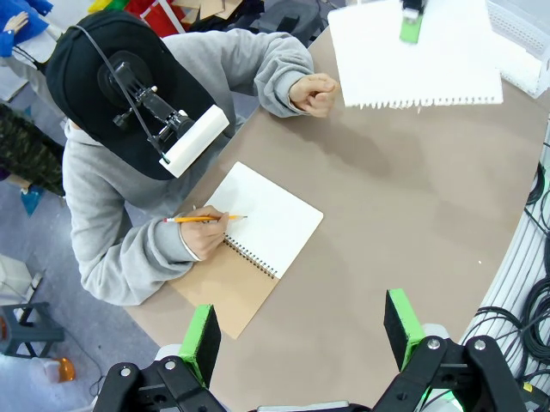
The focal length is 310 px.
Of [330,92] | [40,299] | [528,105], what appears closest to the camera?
[330,92]

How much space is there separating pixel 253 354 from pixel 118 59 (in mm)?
511

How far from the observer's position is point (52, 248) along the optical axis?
5.652 ft

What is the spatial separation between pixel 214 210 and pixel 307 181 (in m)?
0.18

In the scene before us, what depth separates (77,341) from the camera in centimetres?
151.6

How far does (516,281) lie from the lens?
56.5 cm

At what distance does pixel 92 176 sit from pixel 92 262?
17.7cm

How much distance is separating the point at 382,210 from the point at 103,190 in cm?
53.2

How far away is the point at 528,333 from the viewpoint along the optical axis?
509mm

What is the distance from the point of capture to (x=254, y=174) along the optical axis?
0.61 m

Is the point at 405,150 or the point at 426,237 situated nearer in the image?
the point at 426,237

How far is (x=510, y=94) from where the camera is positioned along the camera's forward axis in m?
0.54

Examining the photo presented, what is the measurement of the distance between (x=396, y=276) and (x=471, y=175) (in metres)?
0.25

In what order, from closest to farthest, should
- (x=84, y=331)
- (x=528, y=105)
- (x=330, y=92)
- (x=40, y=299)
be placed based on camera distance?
(x=330, y=92) < (x=528, y=105) < (x=84, y=331) < (x=40, y=299)

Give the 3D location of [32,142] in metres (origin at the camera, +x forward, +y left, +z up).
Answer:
(1.338, 1.370, 0.383)

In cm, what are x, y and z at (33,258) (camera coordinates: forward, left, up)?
(174.7, 175.6, -34.8)

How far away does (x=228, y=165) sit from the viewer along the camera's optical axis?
628mm

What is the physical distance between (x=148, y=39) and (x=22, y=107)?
3.30m

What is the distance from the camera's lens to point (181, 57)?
53.1 centimetres

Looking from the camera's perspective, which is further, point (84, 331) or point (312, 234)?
point (84, 331)

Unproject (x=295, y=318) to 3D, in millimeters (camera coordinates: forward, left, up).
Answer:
(523, -35, -188)

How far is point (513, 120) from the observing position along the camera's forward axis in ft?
1.72

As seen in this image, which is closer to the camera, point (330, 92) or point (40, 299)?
point (330, 92)
